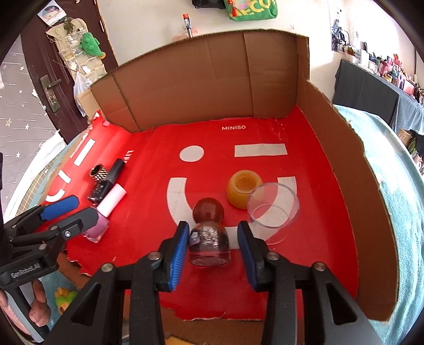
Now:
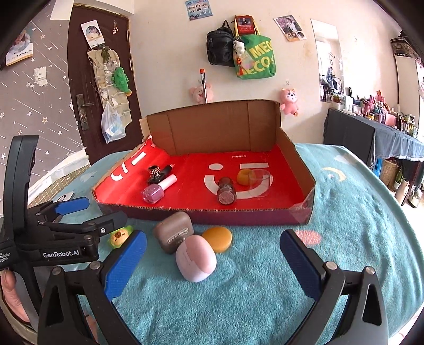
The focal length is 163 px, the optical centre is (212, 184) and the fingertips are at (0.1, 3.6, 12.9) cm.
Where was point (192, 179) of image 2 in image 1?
[150, 188]
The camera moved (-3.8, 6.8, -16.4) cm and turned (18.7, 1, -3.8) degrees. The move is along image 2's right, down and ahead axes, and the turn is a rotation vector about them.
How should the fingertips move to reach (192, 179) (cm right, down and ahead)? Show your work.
In image 1: (150, 188)
Lens distortion: small
Corrected for the turn = (150, 188) rotated by (-18.7, -1, 3.8) degrees = (141, 239)
Disparity in y = 239 − 179 = 60 px
Pixels from centre = 239 − 184 = 55 px
Depth = (focal length × move down − pixels from centre × move ahead) ÷ disparity = (163 × 6.8 − 55 × (-16.4)) ÷ 60 = (1108.4 − (-902)) ÷ 60 = 2010.4 ÷ 60 = 33.5 cm
Right of the camera = (x − centre x) × depth ÷ focal length = (192 − 212) × 33.5 ÷ 163 = -4.1 cm
Down from the camera = (y − centre y) × depth ÷ focal length = (179 − 184) × 33.5 ÷ 163 = -1.0 cm
From the fingertips = (right, down, depth) − fingertips = (-4.1, -1.0, 33.5) − (0.1, 3.6, 12.9) = (-4.2, -4.6, 20.6) cm
If I closed now, would that point be between the fingertips? no
